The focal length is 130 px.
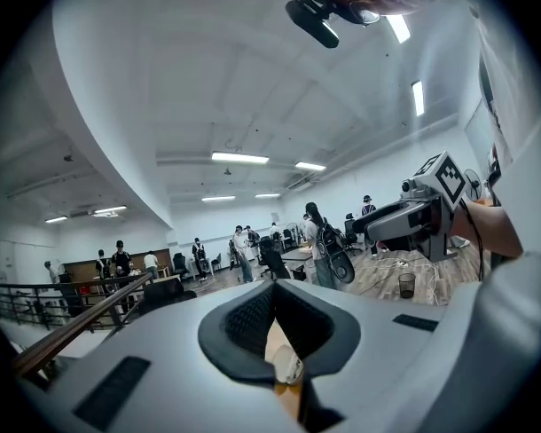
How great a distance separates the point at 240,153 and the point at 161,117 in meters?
1.694

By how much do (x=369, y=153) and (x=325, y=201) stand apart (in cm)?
245.3

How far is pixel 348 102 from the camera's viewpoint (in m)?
2.300

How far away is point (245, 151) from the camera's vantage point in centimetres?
358.0

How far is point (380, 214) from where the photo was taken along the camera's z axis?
193 millimetres

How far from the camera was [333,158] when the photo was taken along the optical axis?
4.311 m

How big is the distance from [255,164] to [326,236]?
11.124 ft

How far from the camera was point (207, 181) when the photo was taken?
447.3 cm

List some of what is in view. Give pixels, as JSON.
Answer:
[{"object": "case", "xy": [289, 368]}]

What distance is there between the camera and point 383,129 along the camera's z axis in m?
3.002

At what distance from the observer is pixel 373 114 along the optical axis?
2636 millimetres

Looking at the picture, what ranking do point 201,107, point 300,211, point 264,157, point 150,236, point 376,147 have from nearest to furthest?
point 201,107 → point 264,157 → point 376,147 → point 150,236 → point 300,211

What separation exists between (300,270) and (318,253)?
40.3 centimetres

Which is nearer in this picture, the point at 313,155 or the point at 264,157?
the point at 264,157

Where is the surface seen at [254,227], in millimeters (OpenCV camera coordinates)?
(-740, 530, 6321)

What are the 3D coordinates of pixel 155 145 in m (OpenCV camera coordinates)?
(-2.550, -1.587, 2.204)

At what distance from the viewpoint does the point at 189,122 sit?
205.0 centimetres

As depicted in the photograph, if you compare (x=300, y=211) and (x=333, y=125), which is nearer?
(x=333, y=125)
